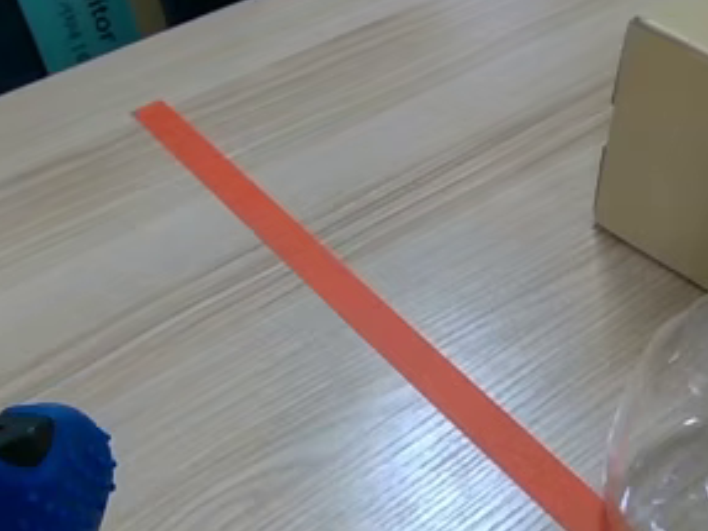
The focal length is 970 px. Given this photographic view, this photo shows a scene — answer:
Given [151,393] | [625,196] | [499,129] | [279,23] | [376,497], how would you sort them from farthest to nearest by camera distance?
1. [279,23]
2. [499,129]
3. [625,196]
4. [151,393]
5. [376,497]

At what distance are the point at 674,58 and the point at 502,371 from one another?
13.6cm

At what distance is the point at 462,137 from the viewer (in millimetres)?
501

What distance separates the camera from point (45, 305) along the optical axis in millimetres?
431

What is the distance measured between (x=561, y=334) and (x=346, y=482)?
0.112 meters

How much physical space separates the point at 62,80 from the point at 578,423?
13.70 inches

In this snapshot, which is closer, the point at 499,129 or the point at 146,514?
the point at 146,514

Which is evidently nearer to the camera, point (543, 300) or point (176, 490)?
point (176, 490)

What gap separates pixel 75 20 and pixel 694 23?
15.74 inches

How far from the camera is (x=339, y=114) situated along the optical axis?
519 mm

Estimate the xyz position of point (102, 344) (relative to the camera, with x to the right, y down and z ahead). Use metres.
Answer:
(-0.104, 0.034, 0.412)

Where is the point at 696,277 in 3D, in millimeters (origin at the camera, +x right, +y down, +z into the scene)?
(147, 5, 412)

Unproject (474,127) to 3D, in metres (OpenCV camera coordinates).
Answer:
(0.062, -0.069, 0.506)

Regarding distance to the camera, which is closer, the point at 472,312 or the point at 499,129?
the point at 472,312

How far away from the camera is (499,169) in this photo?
1.574ft

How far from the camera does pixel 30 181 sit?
49.3 centimetres

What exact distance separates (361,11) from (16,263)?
0.257 m

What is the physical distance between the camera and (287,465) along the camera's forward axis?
1.183 feet

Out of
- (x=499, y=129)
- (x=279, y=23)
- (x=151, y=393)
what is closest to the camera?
(x=151, y=393)

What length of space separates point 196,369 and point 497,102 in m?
0.224

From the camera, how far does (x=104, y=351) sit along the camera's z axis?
0.409 metres

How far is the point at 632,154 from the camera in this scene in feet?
1.348

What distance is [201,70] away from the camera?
55.7 cm
